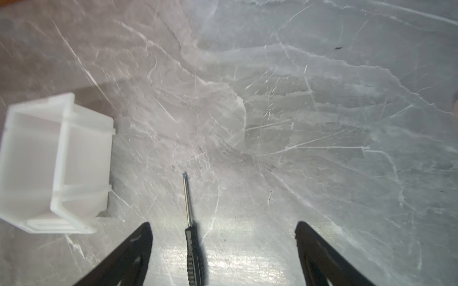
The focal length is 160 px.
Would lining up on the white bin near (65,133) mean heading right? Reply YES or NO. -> NO
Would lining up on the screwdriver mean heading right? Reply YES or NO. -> NO
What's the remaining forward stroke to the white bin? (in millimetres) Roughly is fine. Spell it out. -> one hundred twenty-seven millimetres
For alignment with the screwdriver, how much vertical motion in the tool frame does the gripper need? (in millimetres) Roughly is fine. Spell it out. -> one hundred thirty-eight millimetres down
